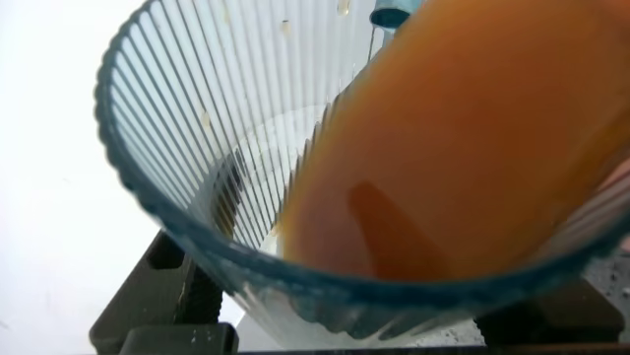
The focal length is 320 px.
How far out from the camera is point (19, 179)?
0.34m

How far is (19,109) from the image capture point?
0.30 meters

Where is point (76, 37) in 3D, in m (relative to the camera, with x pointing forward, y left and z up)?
(0.270, 0.199, 0.118)

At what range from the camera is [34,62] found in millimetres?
281

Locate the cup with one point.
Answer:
(187, 128)

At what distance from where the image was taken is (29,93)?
29.5 centimetres

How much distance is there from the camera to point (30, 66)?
28.3cm

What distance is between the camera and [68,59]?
279 mm

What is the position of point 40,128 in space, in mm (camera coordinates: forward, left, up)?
(312, 266, 47)

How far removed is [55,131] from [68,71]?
0.223ft

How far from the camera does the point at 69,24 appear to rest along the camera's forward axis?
0.870 ft

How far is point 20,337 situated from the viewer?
1.345ft

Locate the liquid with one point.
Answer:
[463, 148]
